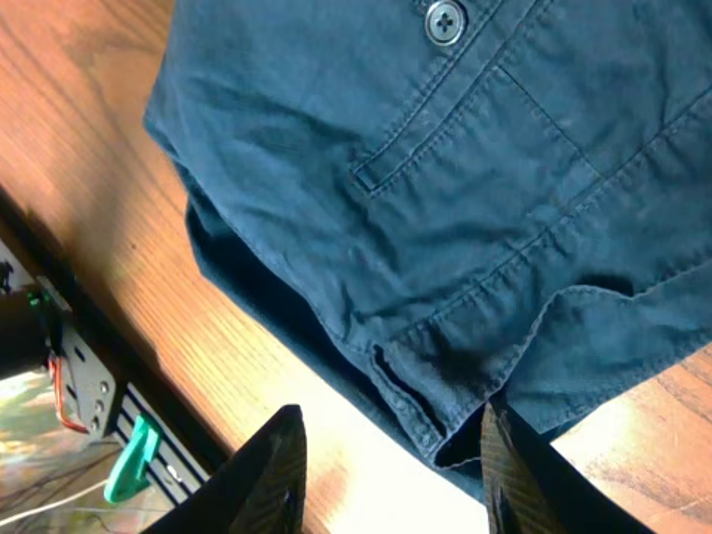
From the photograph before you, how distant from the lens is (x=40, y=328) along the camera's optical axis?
0.378 metres

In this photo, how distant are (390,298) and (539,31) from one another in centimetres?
10.7

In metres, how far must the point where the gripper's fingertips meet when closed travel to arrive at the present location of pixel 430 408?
0.092

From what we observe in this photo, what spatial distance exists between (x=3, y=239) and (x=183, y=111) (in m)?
0.296

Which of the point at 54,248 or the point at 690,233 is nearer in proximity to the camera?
the point at 690,233

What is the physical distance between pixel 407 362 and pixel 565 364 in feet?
0.191

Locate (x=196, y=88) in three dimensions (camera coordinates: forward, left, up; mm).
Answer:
(207, 67, 76)

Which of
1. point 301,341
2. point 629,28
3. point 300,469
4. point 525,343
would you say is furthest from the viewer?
point 301,341

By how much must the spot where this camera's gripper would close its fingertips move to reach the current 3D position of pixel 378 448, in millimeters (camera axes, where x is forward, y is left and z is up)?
(158, -6, -61)

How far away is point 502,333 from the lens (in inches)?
6.84

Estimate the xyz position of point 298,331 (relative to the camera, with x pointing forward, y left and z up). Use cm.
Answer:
(23.6, 2.7, -3.1)

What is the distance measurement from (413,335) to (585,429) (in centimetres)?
8.2

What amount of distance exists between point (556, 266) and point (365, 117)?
0.297ft

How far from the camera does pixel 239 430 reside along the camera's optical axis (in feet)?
1.042

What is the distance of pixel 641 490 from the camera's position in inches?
7.09

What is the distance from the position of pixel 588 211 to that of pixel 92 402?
35.9cm

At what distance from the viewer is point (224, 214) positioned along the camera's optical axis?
0.712ft

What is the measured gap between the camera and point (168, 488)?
35.8 cm

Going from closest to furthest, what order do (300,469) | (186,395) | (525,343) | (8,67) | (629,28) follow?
(300,469) < (629,28) < (525,343) < (186,395) < (8,67)

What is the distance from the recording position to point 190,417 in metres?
0.346

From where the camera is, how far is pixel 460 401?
0.176 meters

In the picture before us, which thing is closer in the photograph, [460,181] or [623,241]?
[623,241]

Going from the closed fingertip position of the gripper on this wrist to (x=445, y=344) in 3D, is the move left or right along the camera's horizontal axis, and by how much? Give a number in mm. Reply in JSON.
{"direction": "right", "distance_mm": 28}

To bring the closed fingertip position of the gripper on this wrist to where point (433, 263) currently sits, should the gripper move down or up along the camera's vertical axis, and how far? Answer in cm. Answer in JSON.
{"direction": "up", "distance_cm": 3.6}

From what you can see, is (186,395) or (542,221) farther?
(186,395)

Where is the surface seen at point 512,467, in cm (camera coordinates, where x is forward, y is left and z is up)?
(6.9, -2.3, -3.0)

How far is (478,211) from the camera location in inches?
6.84
